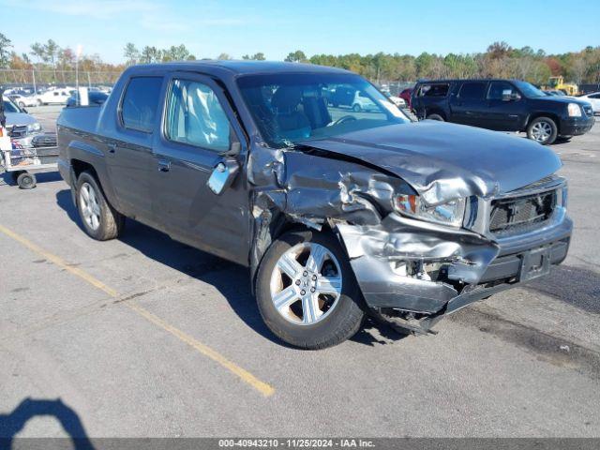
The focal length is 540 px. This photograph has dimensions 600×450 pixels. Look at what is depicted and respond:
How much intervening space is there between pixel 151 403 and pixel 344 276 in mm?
1376

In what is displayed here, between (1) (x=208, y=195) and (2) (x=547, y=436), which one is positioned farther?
(1) (x=208, y=195)

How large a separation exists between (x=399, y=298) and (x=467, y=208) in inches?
26.3

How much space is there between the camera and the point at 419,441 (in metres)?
2.82

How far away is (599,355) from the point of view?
3.60 metres

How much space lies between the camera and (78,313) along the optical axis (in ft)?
14.5

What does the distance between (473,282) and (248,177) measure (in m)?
1.70

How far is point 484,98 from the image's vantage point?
16641 millimetres

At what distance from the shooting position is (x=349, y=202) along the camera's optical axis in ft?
10.7

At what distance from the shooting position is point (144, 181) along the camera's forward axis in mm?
5000

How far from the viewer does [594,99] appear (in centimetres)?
3197

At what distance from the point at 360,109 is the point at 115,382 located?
2.92m

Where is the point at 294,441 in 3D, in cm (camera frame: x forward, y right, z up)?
(284, -3, -113)

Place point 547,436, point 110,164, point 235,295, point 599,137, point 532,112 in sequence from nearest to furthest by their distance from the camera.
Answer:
point 547,436
point 235,295
point 110,164
point 532,112
point 599,137

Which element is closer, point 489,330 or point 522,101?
point 489,330

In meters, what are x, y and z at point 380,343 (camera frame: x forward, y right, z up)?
(3.83, 0.56, -0.84)

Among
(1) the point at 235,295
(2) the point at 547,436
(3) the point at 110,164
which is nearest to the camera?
(2) the point at 547,436

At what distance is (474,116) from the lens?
1688cm

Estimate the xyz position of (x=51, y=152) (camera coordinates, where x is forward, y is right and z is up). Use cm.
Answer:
(976, -447, 130)

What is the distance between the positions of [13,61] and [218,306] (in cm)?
8948

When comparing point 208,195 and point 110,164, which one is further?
point 110,164

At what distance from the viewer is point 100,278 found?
5.18 metres

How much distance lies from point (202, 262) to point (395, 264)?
286 centimetres
